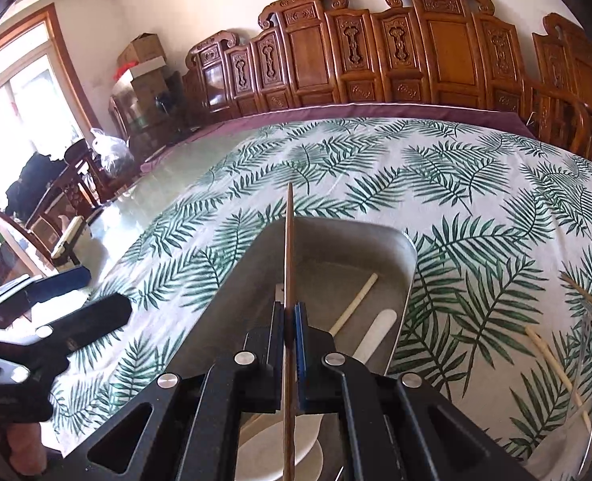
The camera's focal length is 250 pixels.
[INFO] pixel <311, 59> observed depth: 40 inches
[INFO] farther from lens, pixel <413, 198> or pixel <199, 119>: pixel <199, 119>
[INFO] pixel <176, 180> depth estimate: 21 inches
